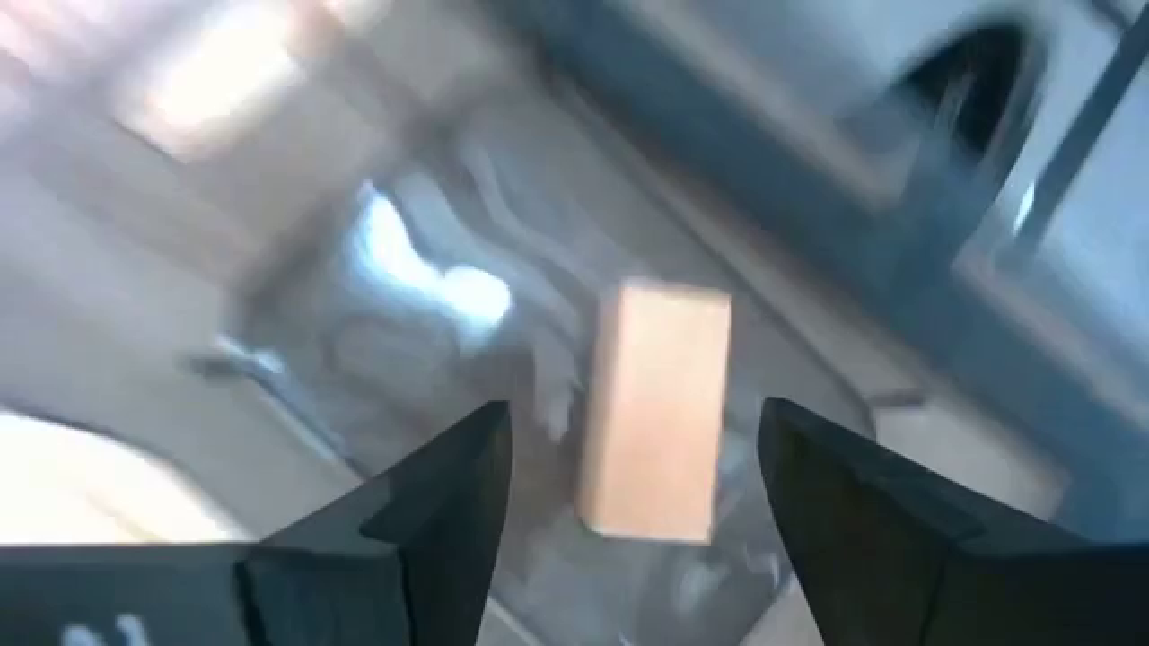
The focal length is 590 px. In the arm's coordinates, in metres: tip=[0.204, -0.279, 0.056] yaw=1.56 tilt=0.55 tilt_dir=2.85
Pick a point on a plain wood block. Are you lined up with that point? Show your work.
Plain wood block: pixel (656, 411)
Going straight down, the gripper lands at: (611, 428)
Error right in the image: about 0.011 m
Error up in the image: about 0.004 m
Image right, in the arm's axes = (cos(yaw), sin(yaw)) = (cos(1.56), sin(1.56)) = (0.011, 1.000)
Image up, in the arm's axes = (-sin(yaw), cos(yaw)) = (-1.000, 0.011)
Move = error right * image right + error up * image up = 0.011 * (0.011, 1.000) + 0.004 * (-1.000, 0.011) = (-0.004, 0.011) m
New position = tip + move = (0.204, -0.279) + (-0.004, 0.011) = (0.200, -0.268) m
Length of the move = sqrt((-0.004)^2 + 0.011^2) = 0.012 m
Lined up (within 0.02 m)? 0.012 < 0.02, so yes
